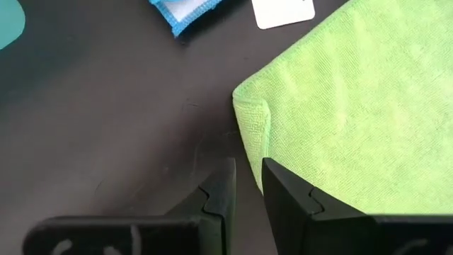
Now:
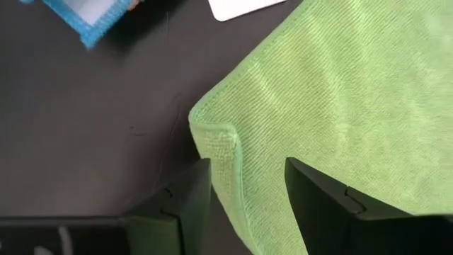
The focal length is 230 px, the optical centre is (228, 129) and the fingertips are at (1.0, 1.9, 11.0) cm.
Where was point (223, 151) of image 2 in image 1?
[258, 118]
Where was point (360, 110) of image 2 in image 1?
[356, 106]
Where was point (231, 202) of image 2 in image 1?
[258, 157]
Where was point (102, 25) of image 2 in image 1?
[185, 22]
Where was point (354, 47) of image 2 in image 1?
[357, 58]
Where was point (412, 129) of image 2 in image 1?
[394, 125]
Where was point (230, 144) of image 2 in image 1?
[264, 114]
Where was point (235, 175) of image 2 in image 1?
[264, 136]
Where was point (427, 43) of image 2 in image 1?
[410, 62]
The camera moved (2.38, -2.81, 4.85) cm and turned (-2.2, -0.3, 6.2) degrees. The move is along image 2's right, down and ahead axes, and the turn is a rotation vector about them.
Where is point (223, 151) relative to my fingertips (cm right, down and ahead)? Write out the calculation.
Same point in image 1: (258, 118)
Lens distortion: small
Without the rotation = (258, 118) rotated by (2.2, 0.3, -6.2) degrees = (257, 106)
Shift in y = 106 - 151 = -45 px
Pixels from centre = 106 - 129 = -23 px
Depth = (focal length * move down - pixels from centre * move ahead) / shift = (230 * (-2.81) - (-23) * 4.85) / (-45) = (-646.3 - (-111.55)) / (-45) = -534.75 / (-45) = 11.9 cm
Right of the camera = (x - centre x) * depth / focal length = (223 - 228) * 11.9 / 230 = -0.3 cm
Down from the camera = (y - centre y) * depth / focal length = (151 - 129) * 11.9 / 230 = 1.1 cm
Offset = (right, down, depth) - fingertips = (-0.3, 1.1, 11.9) - (1.0, 1.9, 11.0) = (-1.3, -0.8, 0.9) cm
If I closed now, would that point be between the fingertips? maybe
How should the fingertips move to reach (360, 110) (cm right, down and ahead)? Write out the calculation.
Same point in image 1: (356, 106)
Lens distortion: small
Without the rotation = (356, 106) rotated by (2.2, 0.3, -6.2) degrees = (355, 83)
Shift in y = 83 - 110 = -27 px
Pixels from centre = 83 - 129 = -46 px
Depth = (focal length * move down - pixels from centre * move ahead) / shift = (230 * (-2.81) - (-46) * 4.85) / (-27) = (-646.3 - (-223.1)) / (-27) = -423.2 / (-27) = 15.7 cm
Right of the camera = (x - centre x) * depth / focal length = (360 - 228) * 15.7 / 230 = 9.0 cm
Down from the camera = (y - centre y) * depth / focal length = (110 - 129) * 15.7 / 230 = -1.3 cm
Offset = (right, down, depth) - fingertips = (9.0, -1.3, 15.7) - (1.0, 1.9, 11.0) = (8.0, -3.2, 4.7) cm
If I closed now, would that point be between the fingertips? no
